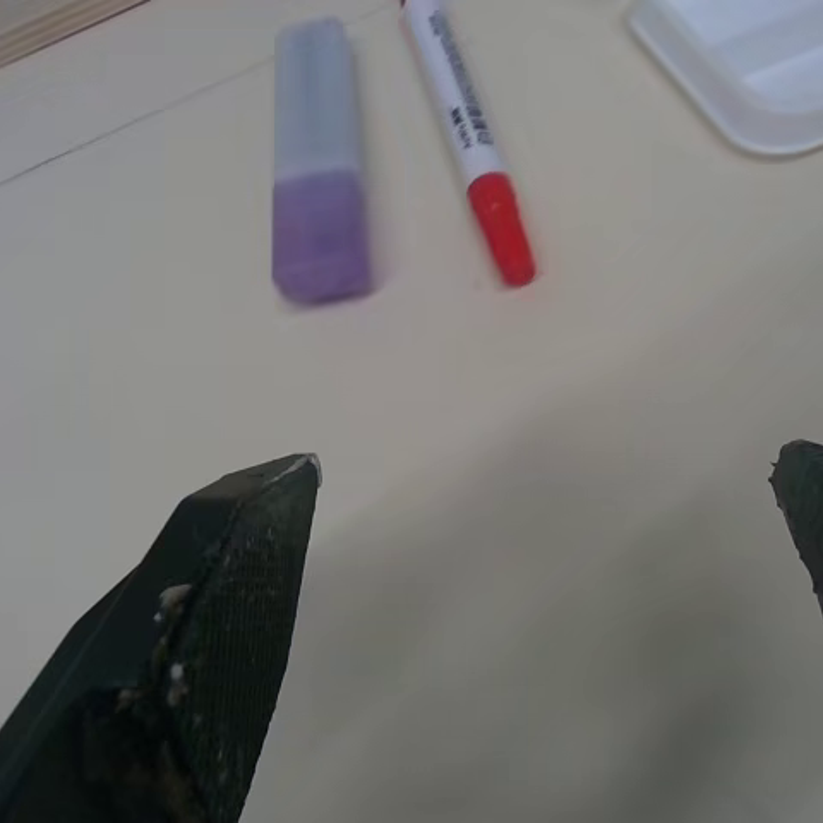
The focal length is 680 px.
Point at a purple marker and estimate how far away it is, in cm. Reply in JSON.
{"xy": [319, 215], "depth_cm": 19.1}
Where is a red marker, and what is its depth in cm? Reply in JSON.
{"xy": [491, 196], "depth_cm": 18.9}
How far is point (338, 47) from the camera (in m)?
0.23
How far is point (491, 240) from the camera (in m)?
0.19
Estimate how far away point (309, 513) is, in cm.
10.1
